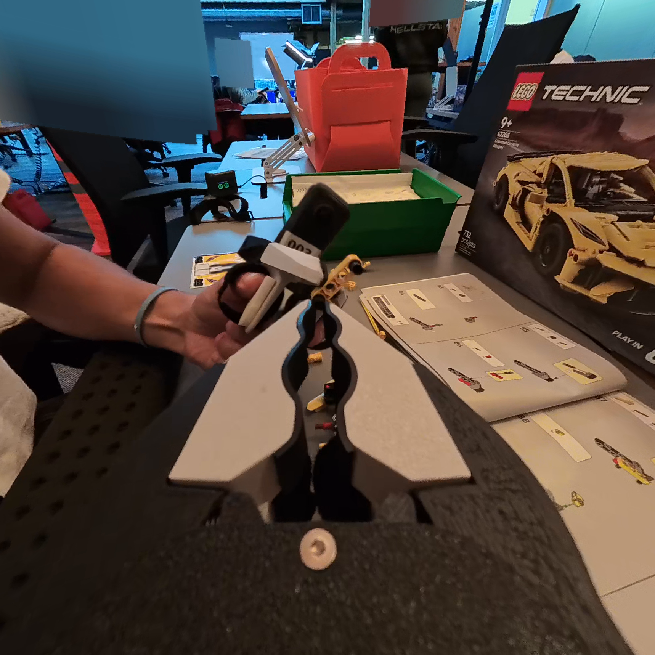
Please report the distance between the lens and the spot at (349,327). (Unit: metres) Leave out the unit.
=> 0.113
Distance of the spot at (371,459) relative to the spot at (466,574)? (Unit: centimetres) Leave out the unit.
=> 2.5
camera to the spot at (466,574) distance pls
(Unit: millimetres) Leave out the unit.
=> 46
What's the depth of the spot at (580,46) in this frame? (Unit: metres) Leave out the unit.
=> 3.838
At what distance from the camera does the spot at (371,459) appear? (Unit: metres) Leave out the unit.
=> 0.067
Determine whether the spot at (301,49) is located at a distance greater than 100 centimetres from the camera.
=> Yes
